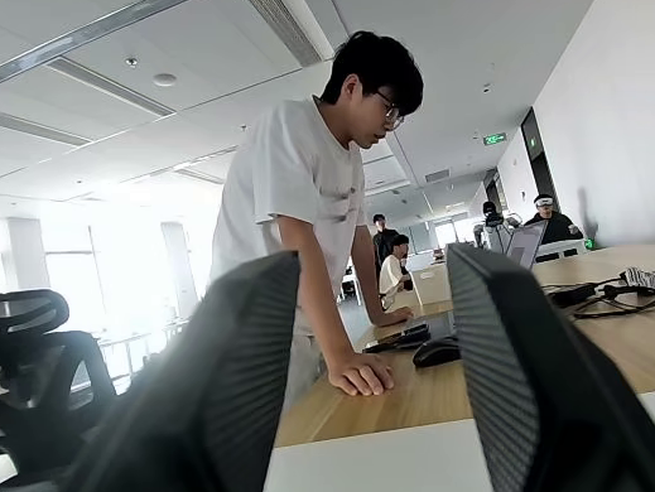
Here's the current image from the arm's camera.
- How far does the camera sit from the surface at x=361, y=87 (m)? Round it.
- 0.88 m
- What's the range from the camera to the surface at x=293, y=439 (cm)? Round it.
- 53 cm
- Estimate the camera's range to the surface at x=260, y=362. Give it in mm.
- 78 mm
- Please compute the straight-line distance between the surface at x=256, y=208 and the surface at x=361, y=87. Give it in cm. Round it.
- 37 cm
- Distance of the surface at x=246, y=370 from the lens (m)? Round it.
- 0.07 m
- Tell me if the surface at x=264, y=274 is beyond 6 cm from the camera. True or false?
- true
